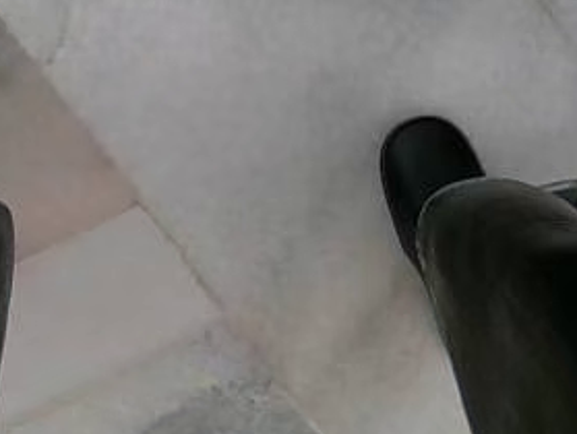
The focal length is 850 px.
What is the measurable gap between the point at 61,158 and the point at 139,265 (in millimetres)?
105

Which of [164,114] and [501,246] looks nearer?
[501,246]

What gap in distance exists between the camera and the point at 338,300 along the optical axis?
65.0 cm

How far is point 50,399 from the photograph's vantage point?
0.67 m

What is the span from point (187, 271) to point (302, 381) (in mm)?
122

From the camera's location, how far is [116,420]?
2.210 feet

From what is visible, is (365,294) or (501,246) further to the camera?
(365,294)

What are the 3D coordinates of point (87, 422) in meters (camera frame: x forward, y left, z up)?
(0.675, 0.163, -0.167)

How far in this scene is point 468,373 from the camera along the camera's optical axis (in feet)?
0.32

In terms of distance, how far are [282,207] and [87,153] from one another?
0.16 metres

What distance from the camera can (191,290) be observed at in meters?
0.65

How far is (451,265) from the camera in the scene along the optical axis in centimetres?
9.9

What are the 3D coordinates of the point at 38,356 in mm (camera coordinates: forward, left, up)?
(667, 203, -114)

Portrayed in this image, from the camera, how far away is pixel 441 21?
24.33 inches

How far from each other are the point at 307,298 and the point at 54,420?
23.0cm

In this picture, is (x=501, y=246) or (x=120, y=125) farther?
(x=120, y=125)

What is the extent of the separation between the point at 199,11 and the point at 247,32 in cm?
3.9

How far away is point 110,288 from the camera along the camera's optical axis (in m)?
0.66

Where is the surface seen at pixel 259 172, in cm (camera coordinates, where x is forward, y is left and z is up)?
(63.7, 2.3, 3.4)

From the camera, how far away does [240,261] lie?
0.65 metres

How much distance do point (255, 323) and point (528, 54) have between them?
0.919 feet
